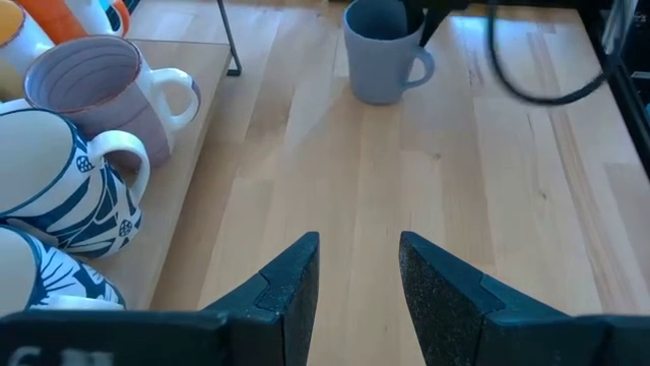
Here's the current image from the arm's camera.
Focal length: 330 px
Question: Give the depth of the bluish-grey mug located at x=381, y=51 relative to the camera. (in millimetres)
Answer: 353

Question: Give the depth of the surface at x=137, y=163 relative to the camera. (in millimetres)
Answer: 262

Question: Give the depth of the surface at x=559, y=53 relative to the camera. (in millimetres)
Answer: 472

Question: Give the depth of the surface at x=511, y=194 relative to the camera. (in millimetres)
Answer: 361

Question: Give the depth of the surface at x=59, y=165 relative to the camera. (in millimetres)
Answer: 206

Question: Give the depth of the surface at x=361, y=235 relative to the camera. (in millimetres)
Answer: 341

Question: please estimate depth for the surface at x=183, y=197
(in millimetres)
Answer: 322

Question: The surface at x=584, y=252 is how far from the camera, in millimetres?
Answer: 329

